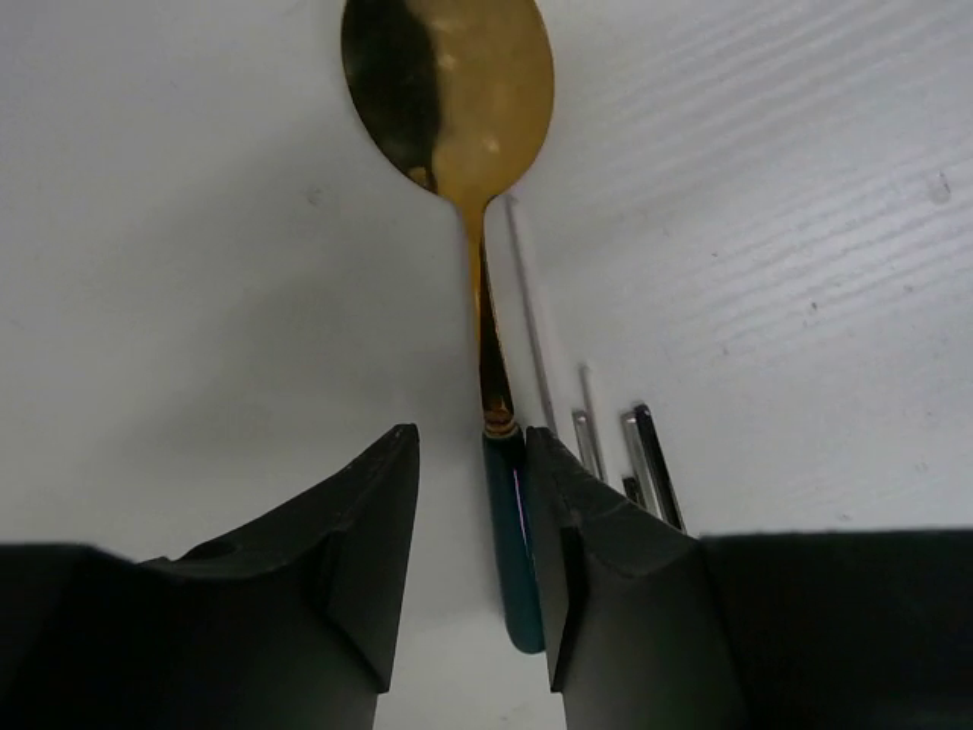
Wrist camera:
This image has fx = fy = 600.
Let me know if the spoon or the dark teal handle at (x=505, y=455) is nearer to the fingertips. Answer in a sentence.

The hand is nearer to either the spoon or the dark teal handle, and that one is the dark teal handle.

